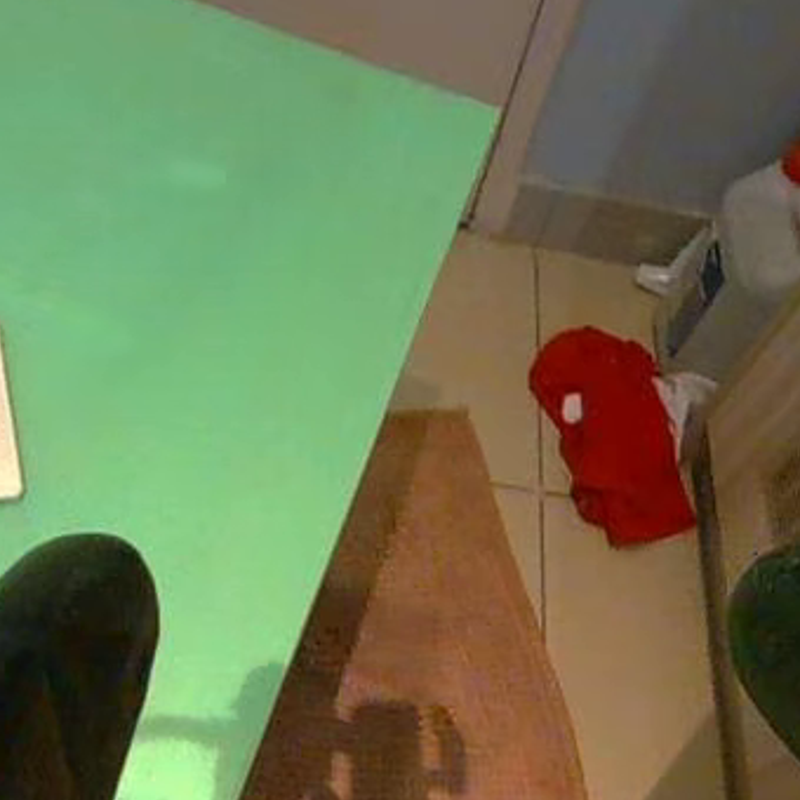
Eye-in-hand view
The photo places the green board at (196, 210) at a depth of 40 cm.
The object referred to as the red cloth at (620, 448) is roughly 24 cm long.
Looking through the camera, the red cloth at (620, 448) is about 97 cm away.
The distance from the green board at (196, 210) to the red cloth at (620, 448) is 65 cm.
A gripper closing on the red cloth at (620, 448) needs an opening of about 11 cm.
